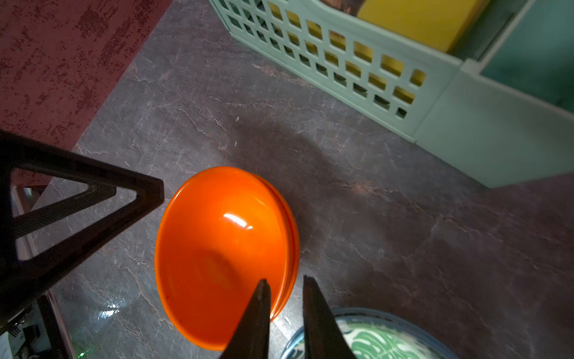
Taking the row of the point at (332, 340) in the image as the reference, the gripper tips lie above it.
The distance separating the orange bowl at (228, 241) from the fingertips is 9.8 centimetres.
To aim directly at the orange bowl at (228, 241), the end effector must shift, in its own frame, down.
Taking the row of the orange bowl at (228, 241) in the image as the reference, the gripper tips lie below it.
